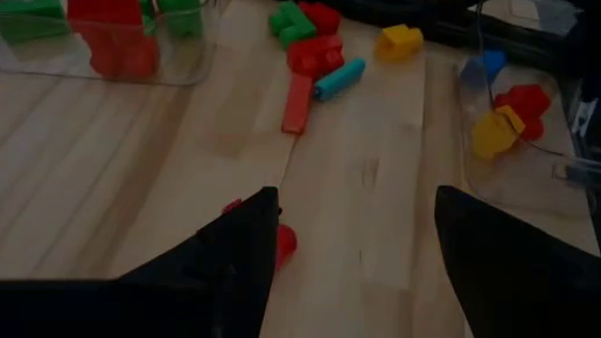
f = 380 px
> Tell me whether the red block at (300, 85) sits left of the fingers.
yep
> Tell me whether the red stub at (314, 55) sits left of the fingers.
yep
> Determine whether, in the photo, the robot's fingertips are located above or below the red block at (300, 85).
below
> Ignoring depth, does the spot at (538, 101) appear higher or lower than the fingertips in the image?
higher
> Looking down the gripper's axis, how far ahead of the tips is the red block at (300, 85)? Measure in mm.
329 mm
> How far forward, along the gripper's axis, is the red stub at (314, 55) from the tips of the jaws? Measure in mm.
357 mm
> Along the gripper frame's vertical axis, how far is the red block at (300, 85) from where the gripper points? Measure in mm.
down by 32 mm
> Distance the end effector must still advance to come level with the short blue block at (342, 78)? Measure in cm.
34.2 cm
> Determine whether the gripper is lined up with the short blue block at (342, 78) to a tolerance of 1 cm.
nope
